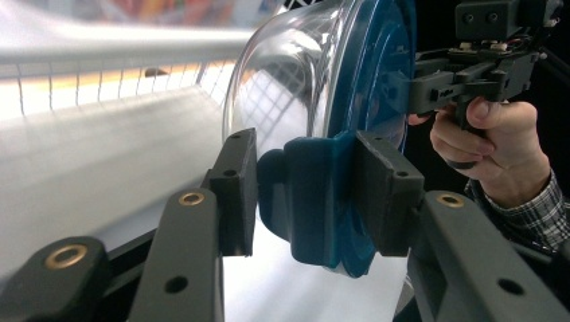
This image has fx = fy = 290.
The point at (258, 83) — depth in cm? Tell me briefly.
Depth: 15.3 centimeters.
Distance to the point at (282, 282) exceeds distance to the point at (254, 188) by how much in cm? Tell me briefly.
By about 23.8 centimeters.
Give me the range from the camera to the point at (160, 79). I need it in cm. Answer in a sentence.
It's about 44.5 centimeters away.
Camera-to-point at (261, 39) range in cm? Tell me briefly.
Looks like 16.2 centimeters.
3.7 centimeters — is the point at (110, 260) closer than that to the camera? Reply YES or NO.
NO.
